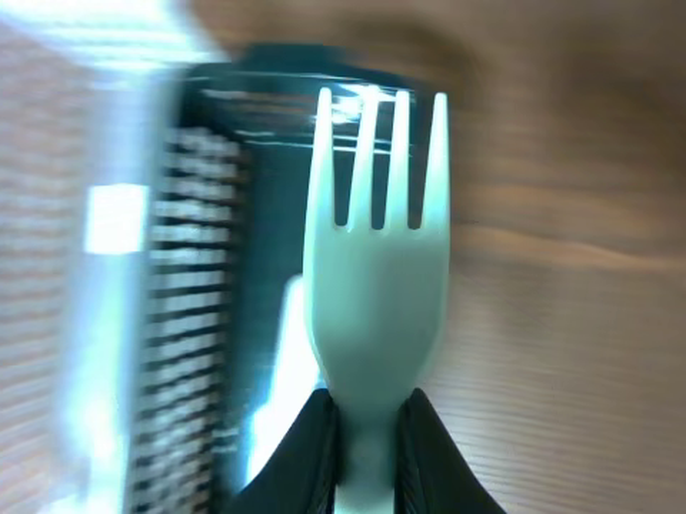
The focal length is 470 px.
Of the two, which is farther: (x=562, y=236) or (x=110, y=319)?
(x=110, y=319)

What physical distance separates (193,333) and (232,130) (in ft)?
0.384

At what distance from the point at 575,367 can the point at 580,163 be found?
4.60 inches

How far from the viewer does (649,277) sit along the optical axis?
24.9 centimetres

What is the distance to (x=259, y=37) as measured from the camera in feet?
0.983

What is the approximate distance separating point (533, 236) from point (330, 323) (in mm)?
212

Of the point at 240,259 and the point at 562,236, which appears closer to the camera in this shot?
the point at 562,236

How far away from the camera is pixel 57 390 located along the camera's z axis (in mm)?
325

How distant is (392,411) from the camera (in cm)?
8.3

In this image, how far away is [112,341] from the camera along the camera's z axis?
32.3cm

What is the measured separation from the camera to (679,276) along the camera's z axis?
246 millimetres

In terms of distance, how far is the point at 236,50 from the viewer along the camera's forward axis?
303 mm

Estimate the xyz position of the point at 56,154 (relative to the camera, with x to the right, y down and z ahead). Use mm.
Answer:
(-201, -72, 332)

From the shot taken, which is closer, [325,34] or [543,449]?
[543,449]

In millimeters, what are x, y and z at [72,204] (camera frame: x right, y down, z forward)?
(-188, -36, 329)

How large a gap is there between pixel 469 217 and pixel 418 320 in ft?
0.655

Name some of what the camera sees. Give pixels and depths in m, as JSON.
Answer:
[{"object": "white plastic fork", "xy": [379, 243], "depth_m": 0.084}]

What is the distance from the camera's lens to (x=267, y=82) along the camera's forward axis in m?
0.211
